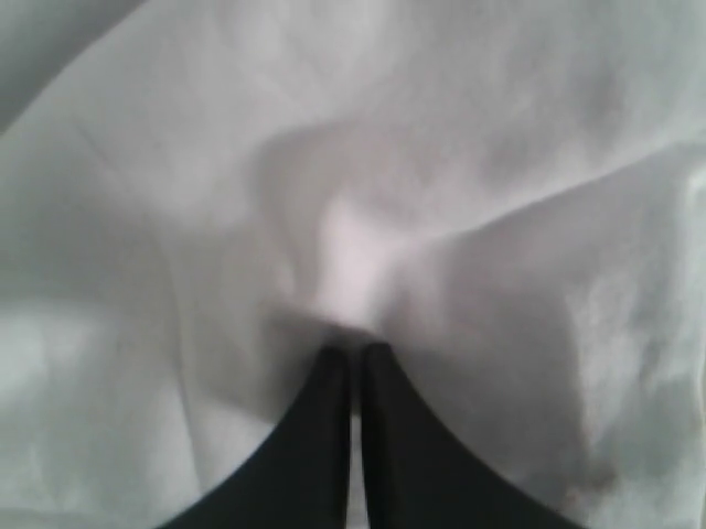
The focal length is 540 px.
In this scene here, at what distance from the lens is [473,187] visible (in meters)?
0.11

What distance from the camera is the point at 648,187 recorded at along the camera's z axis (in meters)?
0.11

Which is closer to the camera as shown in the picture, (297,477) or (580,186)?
(297,477)

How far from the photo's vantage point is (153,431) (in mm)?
132

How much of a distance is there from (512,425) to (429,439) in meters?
0.05

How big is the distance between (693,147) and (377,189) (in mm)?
61

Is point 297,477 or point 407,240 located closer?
point 297,477

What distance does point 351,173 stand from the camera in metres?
0.11

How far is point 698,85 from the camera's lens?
0.10 metres

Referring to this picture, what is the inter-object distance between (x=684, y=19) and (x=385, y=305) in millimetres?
78

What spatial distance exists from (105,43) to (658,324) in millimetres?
127

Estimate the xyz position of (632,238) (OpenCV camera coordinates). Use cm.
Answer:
(5.7, -0.1, 11.0)

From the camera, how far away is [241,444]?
5.17 inches

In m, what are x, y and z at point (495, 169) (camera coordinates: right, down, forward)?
(0.029, -0.015, 0.109)

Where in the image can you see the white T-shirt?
[442,165]

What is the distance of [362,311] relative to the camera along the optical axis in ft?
0.39

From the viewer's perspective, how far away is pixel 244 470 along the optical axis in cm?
7.2
